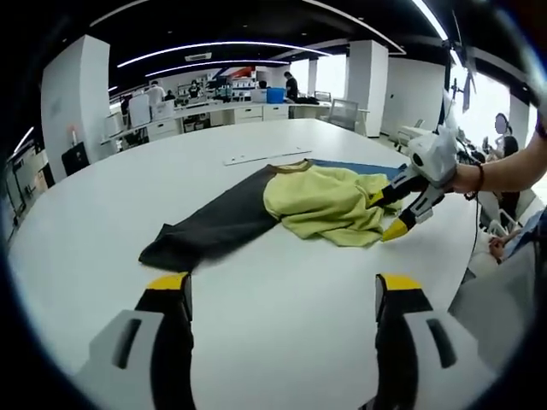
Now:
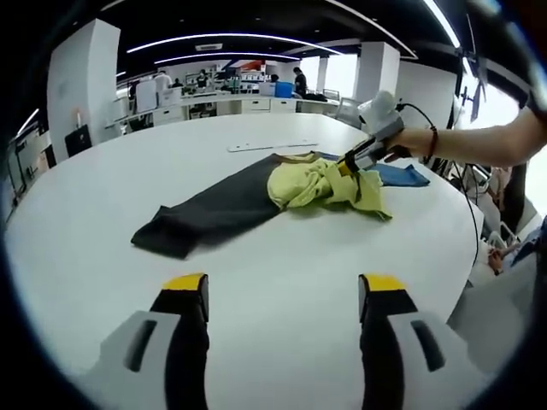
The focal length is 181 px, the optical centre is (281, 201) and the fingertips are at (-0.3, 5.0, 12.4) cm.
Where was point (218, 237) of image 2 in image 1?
[220, 251]
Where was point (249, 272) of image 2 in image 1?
[251, 282]
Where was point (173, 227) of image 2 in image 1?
[177, 245]
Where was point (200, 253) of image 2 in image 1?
[204, 267]
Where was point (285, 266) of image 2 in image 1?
[285, 274]
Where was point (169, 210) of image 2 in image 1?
[172, 228]
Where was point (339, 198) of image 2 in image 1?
[334, 205]
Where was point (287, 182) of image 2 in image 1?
[282, 193]
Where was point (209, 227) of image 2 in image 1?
[212, 242]
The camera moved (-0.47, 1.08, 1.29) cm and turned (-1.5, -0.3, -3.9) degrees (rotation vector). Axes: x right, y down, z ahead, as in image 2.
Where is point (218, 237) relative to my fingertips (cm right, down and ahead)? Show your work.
In image 1: (220, 251)
Lens distortion: small
Corrected for the turn = (220, 251) rotated by (1.5, 0.3, 3.9) degrees = (218, 242)
Shift in y = 242 - 237 = 5 px, too small to triangulate
Depth by eye ~ 23.2 cm
Right of the camera ~ -8.6 cm
Down from the camera ~ 4.9 cm
From the fingertips = (right, down, depth) - fingertips = (-8.6, 4.9, 23.2) - (-0.3, 5.0, 12.4) = (-8.3, -0.1, 10.8) cm
Would the fingertips close on that exact spot? no
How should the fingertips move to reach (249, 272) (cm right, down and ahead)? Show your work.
In image 1: (251, 282)
Lens distortion: small
Corrected for the turn = (251, 282) rotated by (1.5, 0.3, 3.9) degrees = (247, 274)
Shift in x = 247 - 249 = -2 px, too small to triangulate
Depth by eye ~ 19.5 cm
Right of the camera ~ -3.7 cm
Down from the camera ~ 8.2 cm
From the fingertips = (right, down, depth) - fingertips = (-3.7, 8.2, 19.5) - (-0.3, 5.0, 12.4) = (-3.4, 3.2, 7.1) cm
Would the fingertips close on that exact spot? no
